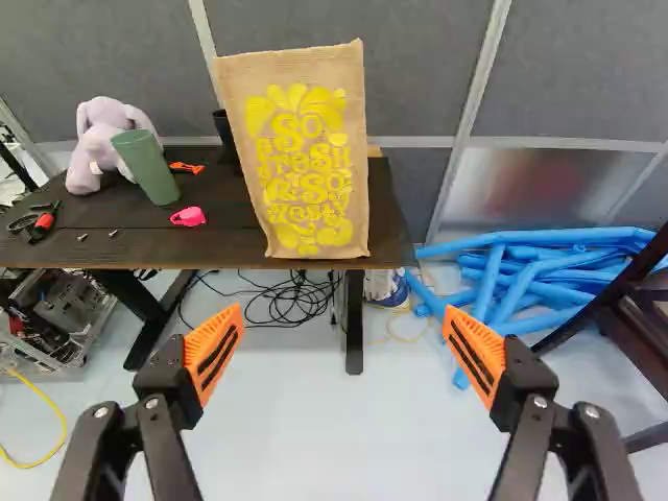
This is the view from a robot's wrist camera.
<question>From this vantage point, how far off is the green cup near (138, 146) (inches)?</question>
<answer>The green cup near (138, 146) sits about 21.4 in away.</answer>
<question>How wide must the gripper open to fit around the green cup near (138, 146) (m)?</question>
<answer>My estimate is 0.078 m.</answer>
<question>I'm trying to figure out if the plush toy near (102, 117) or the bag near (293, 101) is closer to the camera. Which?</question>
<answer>The bag is nearer.</answer>
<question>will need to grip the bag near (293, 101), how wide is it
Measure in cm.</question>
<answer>About 20.4 cm, judging by the image.</answer>
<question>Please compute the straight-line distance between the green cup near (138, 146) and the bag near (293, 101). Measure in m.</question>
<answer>Estimated: 0.427 m.</answer>
